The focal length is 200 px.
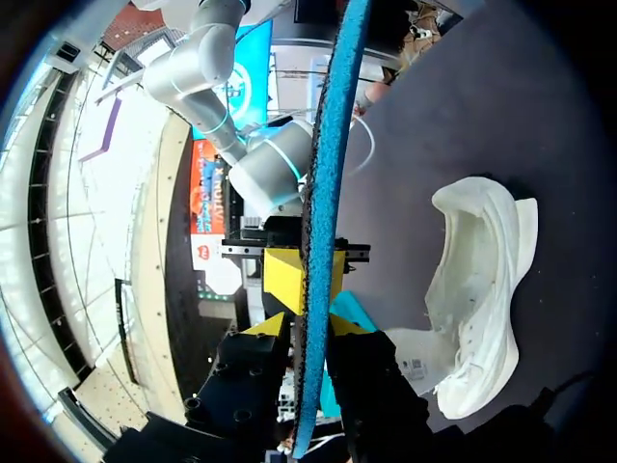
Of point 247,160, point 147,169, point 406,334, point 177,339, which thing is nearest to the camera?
point 406,334

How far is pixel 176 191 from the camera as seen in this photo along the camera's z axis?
4.99m

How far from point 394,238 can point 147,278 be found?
5788 millimetres

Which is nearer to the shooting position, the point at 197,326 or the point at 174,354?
the point at 174,354

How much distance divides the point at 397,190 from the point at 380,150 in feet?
0.49

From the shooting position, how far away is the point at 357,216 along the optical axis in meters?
0.70

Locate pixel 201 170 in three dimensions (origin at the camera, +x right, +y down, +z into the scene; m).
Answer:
(-3.130, -1.962, 5.291)

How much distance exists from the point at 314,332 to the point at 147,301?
5.92 metres

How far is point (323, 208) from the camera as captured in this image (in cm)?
5.1

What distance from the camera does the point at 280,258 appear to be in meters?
0.10

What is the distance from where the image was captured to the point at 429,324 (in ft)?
0.94

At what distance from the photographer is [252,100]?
4.198 ft

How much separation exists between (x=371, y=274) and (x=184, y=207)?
6215mm

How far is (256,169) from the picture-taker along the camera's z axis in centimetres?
29.7

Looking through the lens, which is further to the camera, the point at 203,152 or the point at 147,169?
the point at 203,152

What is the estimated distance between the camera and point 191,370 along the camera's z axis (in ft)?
14.98

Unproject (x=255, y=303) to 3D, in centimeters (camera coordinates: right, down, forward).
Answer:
(-154.1, 203.2, 580.7)

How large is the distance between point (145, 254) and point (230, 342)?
19.053ft

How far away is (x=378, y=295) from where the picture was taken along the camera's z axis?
512 millimetres

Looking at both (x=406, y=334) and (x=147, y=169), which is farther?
(x=147, y=169)

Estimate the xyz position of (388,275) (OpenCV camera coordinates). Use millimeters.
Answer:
(199, 95, 461)

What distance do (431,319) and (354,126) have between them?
29.00 inches

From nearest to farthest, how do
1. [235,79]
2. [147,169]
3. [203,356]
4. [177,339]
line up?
[235,79], [147,169], [177,339], [203,356]
